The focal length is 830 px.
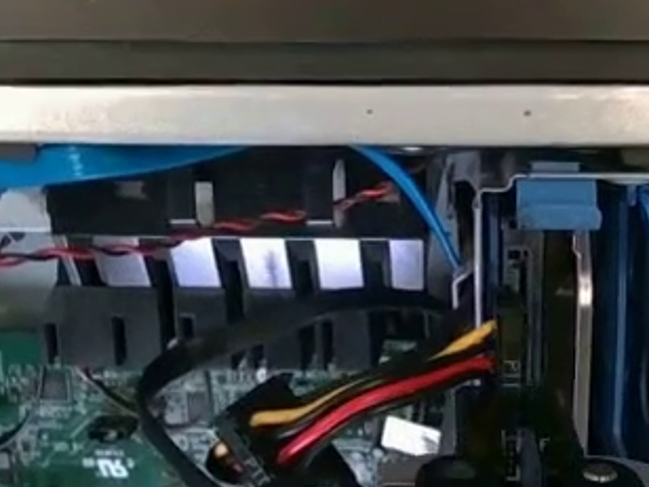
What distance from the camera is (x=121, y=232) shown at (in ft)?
0.783

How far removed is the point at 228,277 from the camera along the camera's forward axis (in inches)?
9.66

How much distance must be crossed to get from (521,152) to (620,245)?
0.171ft

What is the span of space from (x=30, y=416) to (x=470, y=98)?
27.2cm

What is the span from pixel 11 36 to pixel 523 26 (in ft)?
0.304

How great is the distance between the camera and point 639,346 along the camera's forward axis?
0.207m

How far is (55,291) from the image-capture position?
0.839 feet

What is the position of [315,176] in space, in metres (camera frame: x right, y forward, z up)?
(-0.002, 0.220, 0.018)

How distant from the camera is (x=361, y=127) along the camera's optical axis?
0.152 m

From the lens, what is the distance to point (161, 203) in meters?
0.234

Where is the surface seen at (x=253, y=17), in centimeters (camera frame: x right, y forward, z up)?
(-1.2, 14.9, 4.0)

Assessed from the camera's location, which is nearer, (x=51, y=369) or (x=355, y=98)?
(x=355, y=98)

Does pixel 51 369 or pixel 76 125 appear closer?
pixel 76 125

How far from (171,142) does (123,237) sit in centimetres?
8.6

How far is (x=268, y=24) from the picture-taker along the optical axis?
0.487 feet

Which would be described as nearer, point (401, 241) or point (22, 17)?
point (22, 17)

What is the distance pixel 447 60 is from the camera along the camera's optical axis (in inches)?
5.71
